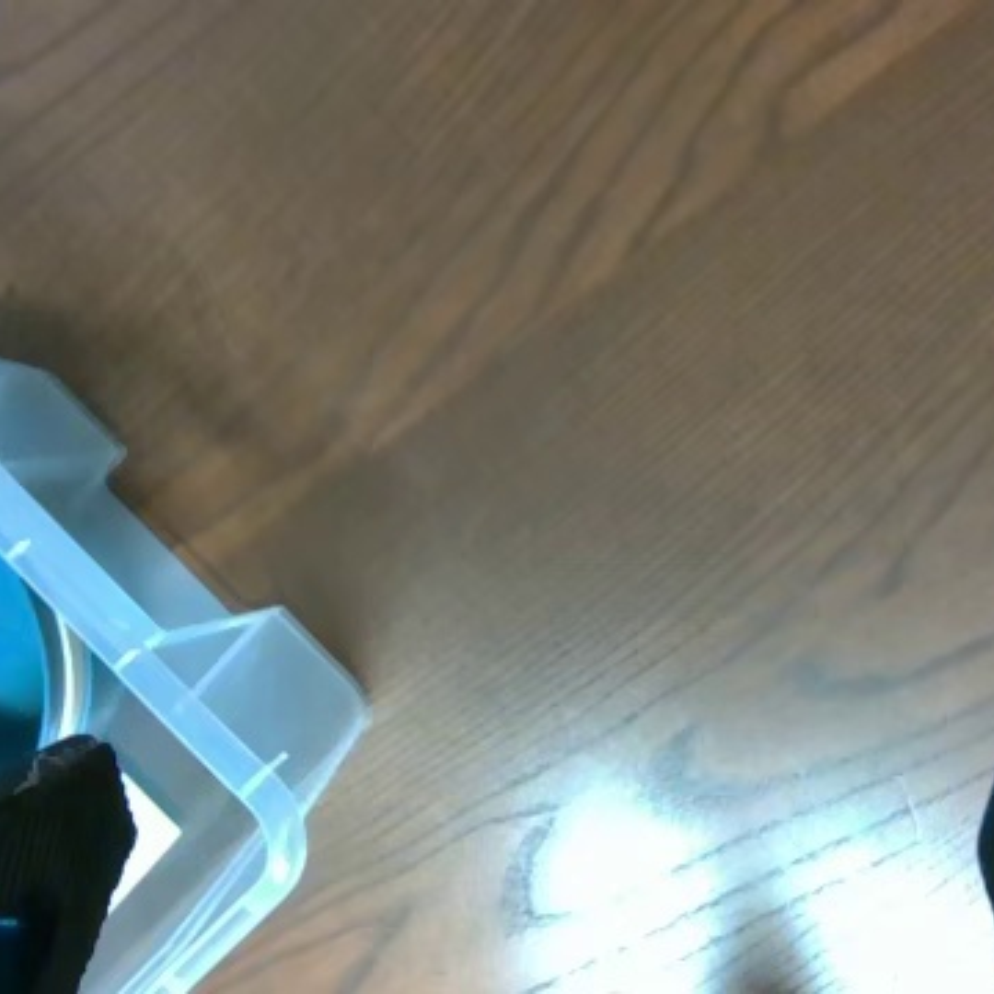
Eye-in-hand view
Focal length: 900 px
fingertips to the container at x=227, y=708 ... 25.3cm
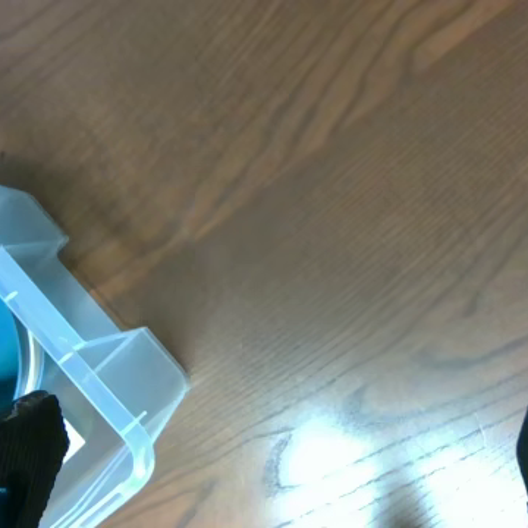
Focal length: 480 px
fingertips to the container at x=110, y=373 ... 25.1cm
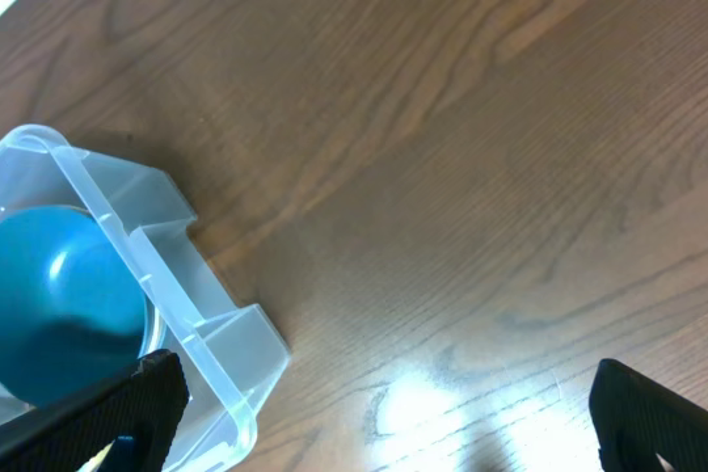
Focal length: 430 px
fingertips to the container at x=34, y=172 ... 36.2cm
